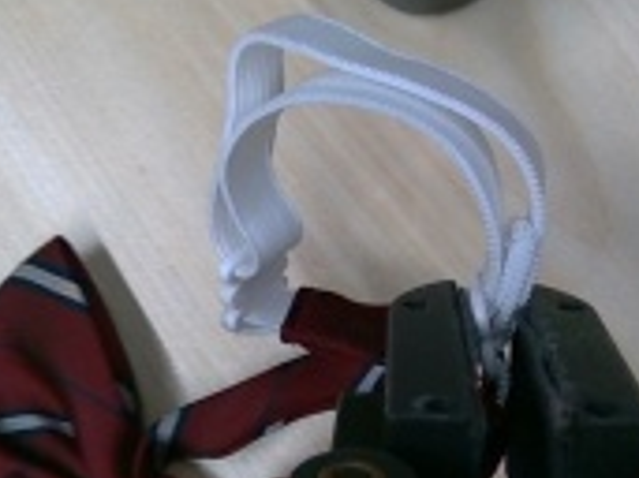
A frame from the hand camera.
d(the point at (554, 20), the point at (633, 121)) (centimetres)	3
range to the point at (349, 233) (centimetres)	18
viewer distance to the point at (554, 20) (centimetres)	18
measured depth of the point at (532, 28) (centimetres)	18
